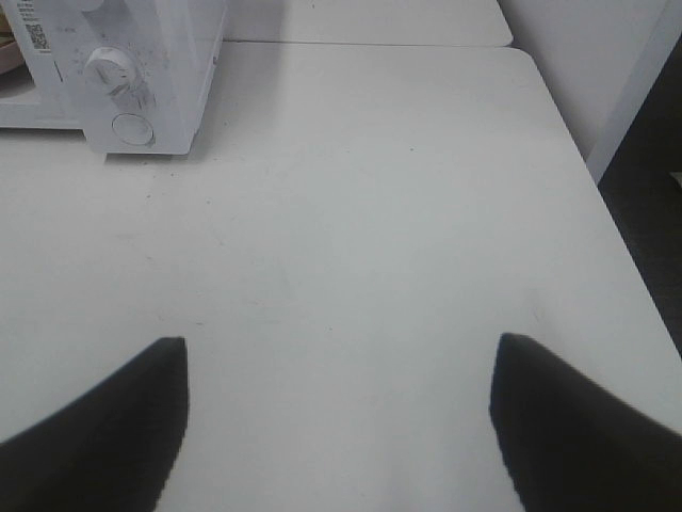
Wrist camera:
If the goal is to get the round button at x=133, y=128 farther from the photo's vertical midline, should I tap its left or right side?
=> Right.
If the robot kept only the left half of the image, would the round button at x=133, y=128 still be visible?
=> Yes.
